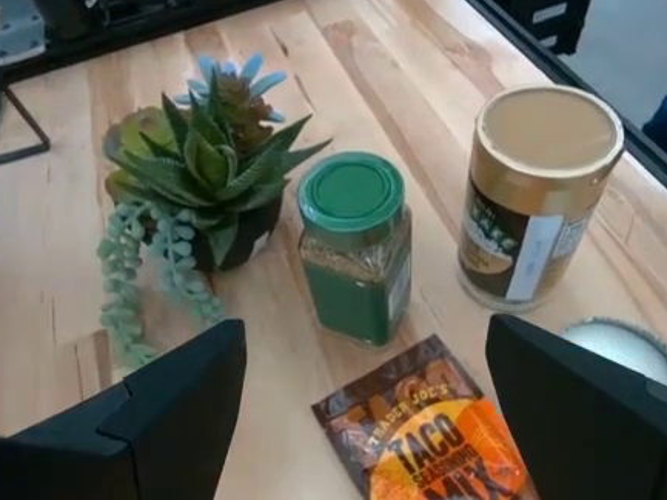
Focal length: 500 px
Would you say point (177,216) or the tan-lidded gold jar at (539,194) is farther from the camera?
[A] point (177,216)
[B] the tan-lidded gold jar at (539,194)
A
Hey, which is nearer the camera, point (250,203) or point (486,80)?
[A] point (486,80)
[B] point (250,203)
B
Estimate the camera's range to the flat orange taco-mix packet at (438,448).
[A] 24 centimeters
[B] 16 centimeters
A
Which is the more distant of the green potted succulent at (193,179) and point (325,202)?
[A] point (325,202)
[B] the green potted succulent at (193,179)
B
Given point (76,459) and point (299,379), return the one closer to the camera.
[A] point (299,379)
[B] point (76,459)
B
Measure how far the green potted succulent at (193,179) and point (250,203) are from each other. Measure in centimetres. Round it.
3 centimeters
